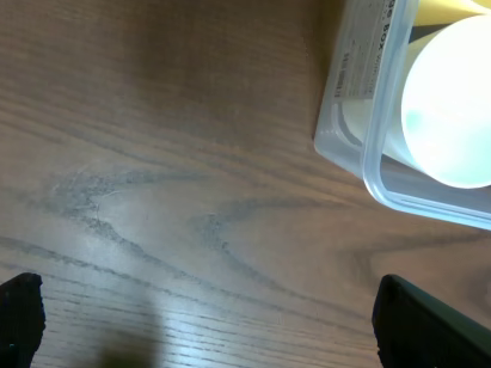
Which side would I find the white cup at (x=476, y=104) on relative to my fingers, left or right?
right
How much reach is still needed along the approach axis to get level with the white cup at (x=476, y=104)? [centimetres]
10.7 cm
